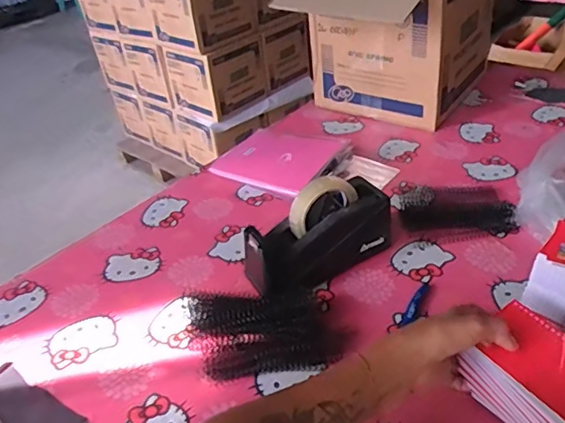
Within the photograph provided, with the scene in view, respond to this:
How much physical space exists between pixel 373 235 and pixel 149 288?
1.071 feet

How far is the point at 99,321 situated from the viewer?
726 mm

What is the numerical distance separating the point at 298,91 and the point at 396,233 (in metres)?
1.959

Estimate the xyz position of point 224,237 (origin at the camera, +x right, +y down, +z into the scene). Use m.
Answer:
(-0.092, 0.040, 0.851)

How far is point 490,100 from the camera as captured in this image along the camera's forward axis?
3.693ft

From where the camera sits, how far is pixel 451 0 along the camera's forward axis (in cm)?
93.3

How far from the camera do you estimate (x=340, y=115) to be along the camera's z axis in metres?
1.149

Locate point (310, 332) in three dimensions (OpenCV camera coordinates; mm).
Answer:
(33, 143, 637)

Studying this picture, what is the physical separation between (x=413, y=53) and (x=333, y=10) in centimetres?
19.4

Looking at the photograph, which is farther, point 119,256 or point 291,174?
point 291,174

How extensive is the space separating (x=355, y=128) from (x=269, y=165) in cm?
24.4

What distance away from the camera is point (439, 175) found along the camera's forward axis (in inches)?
36.65

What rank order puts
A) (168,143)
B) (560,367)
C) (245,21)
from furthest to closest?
(168,143)
(245,21)
(560,367)

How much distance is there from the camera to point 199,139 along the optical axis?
96.47 inches

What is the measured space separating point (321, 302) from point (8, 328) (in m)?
0.424

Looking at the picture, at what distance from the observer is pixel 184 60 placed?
2.334m

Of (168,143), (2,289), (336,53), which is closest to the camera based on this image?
(2,289)

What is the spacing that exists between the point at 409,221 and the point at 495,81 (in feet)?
1.849

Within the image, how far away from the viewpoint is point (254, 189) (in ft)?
3.102

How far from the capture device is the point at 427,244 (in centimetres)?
76.8

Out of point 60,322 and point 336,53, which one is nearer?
point 60,322

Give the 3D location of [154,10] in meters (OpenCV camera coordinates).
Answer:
(-0.577, -0.911, 2.352)

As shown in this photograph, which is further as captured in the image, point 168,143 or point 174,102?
point 168,143
